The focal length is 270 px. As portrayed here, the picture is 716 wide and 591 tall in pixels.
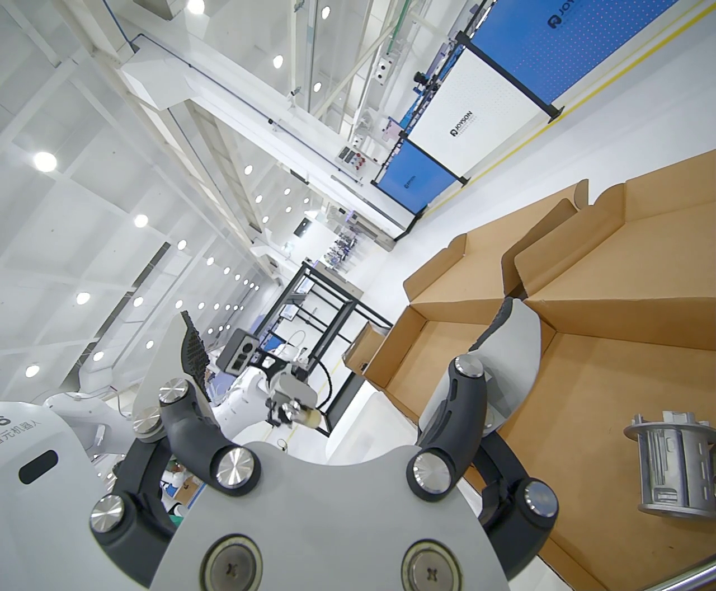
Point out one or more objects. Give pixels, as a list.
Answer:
- housing (670, 471)

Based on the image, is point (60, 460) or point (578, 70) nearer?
point (60, 460)

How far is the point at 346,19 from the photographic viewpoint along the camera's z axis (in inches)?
153.75

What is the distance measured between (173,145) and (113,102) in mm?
677

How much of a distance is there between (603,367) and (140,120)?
3818 mm

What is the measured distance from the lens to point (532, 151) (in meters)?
2.40

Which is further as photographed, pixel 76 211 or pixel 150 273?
pixel 150 273

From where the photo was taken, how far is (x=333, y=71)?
4435 millimetres

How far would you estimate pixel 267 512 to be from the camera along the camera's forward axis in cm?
5.3

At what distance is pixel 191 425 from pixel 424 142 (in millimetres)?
4397

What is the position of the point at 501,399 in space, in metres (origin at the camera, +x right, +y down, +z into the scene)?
(0.048, 0.034, 0.078)

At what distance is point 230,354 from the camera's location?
0.40m

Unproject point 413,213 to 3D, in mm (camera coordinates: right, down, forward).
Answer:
(1236, -1321, 4773)

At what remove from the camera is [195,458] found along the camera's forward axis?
6.3cm

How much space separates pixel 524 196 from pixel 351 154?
2.25 meters

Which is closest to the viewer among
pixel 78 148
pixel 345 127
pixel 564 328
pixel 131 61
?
pixel 564 328

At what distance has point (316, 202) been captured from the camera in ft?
16.84

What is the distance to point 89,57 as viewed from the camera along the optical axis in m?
2.02
